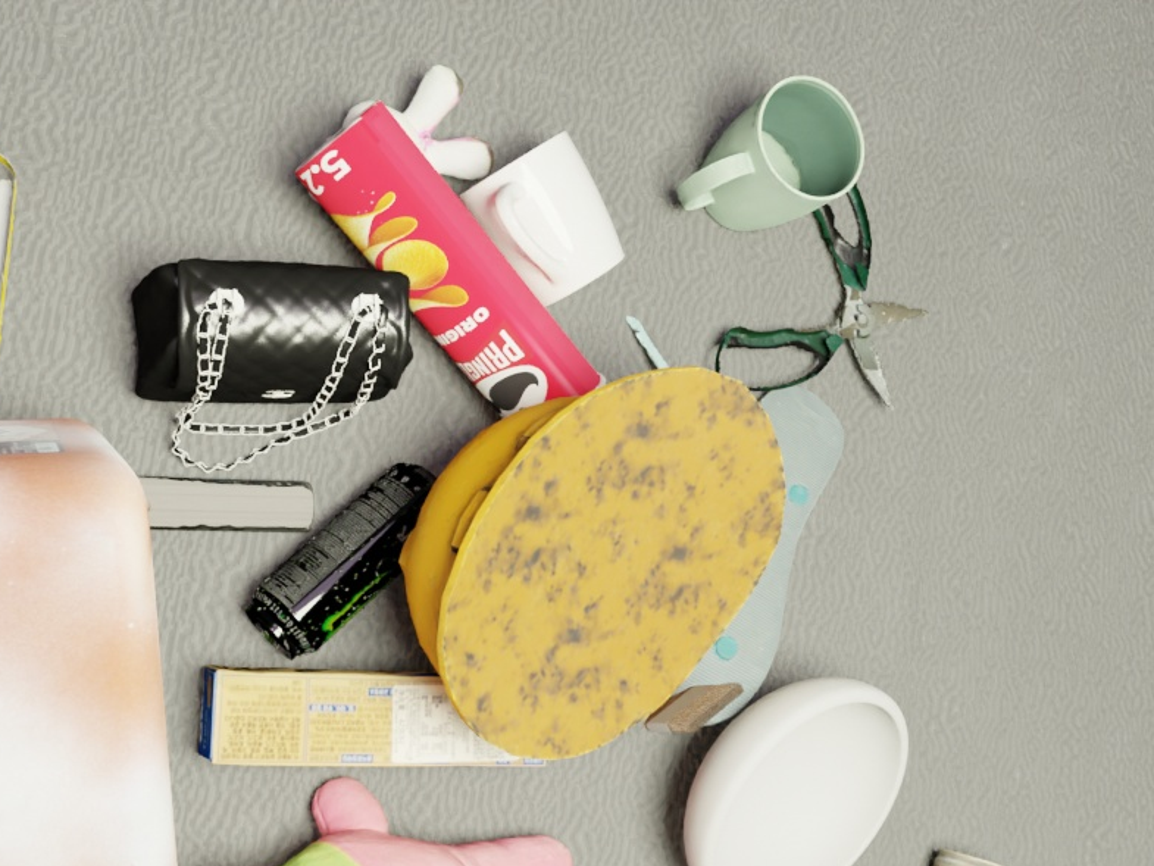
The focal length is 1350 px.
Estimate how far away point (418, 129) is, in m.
0.842
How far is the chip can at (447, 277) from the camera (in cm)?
83.4
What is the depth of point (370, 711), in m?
0.786
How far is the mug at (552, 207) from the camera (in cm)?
85.9
